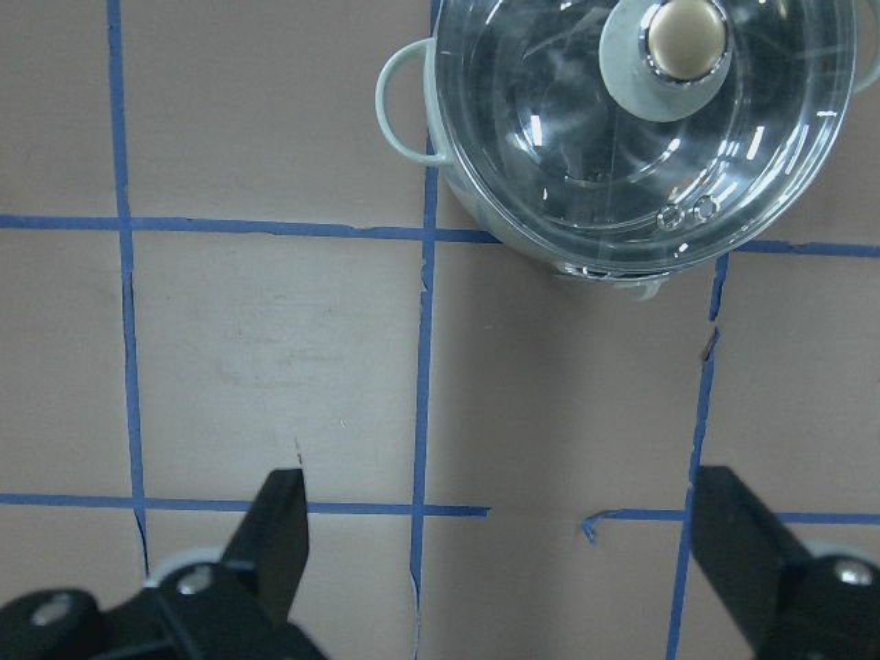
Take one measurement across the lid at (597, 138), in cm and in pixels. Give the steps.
Real size ≈ 22.5 cm
Opposite edges: (450, 138), (833, 138)
Apparent size = 833 - 450 = 383 px
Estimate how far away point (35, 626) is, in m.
0.088
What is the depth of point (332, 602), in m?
0.571
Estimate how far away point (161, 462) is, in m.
0.542
